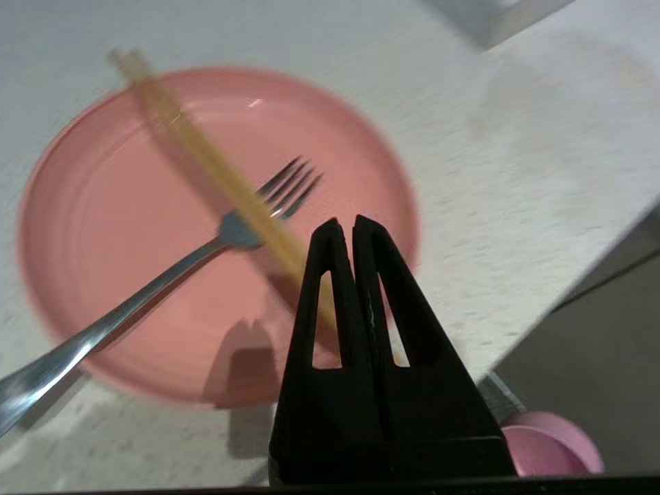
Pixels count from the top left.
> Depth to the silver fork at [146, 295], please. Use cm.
20.4
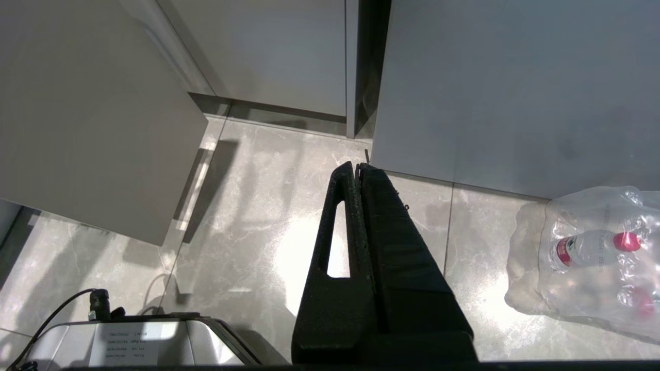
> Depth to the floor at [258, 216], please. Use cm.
77.8
